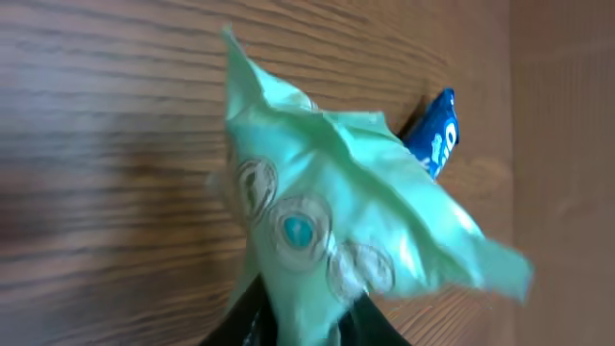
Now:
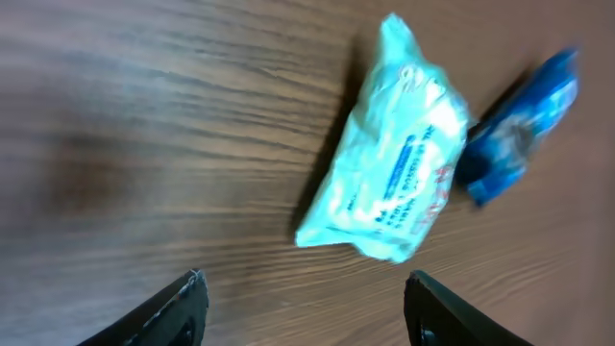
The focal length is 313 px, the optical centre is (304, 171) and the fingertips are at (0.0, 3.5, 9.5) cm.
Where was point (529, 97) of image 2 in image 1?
[419, 139]
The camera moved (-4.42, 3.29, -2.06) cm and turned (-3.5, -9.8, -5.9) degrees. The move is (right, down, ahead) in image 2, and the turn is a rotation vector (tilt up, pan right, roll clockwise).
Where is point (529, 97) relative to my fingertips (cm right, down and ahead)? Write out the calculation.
Match in image 1: (419, 139)
Lens distortion: small
Without the rotation = (419, 139) rotated by (3.5, 9.8, 5.9) degrees = (490, 132)
Disparity in x = 490 - 529 = -39 px
Pixels from centre = 490 - 304 = 186 px
Depth = (focal length × move right - pixels from centre × move ahead) / disparity = (313 × (-4.42) - 186 × (-2.06)) / (-39) = (-1383.46 - (-383.16)) / (-39) = -1000.3 / (-39) = 25.6 cm
Right of the camera ≈ 18.7 cm
Down from the camera ≈ -6.1 cm
From the fingertips = (right, down, depth) - fingertips = (18.7, -6.1, 25.6) - (0.0, 3.5, 9.5) = (18.7, -9.6, 16.1) cm
Between the fingers? no
